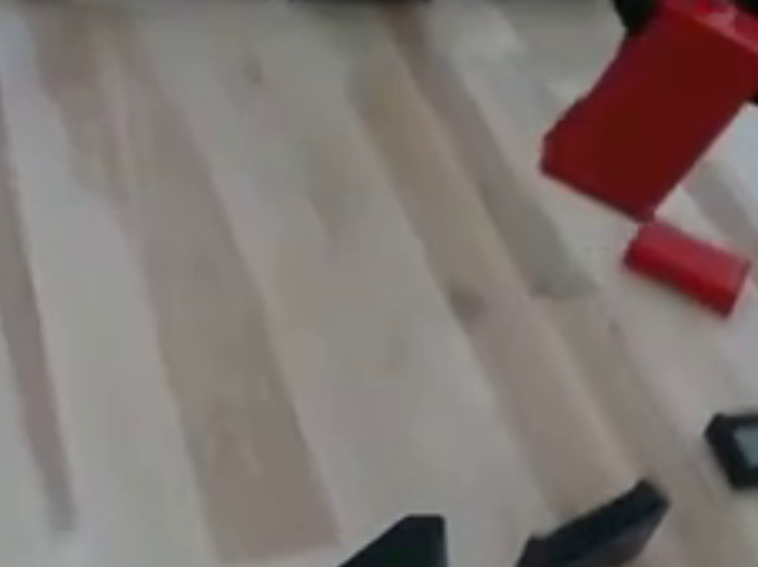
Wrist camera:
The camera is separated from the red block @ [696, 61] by 0.27m.
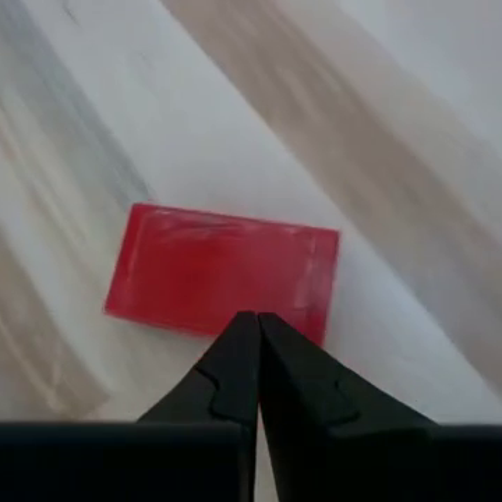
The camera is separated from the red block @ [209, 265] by 0.13m.
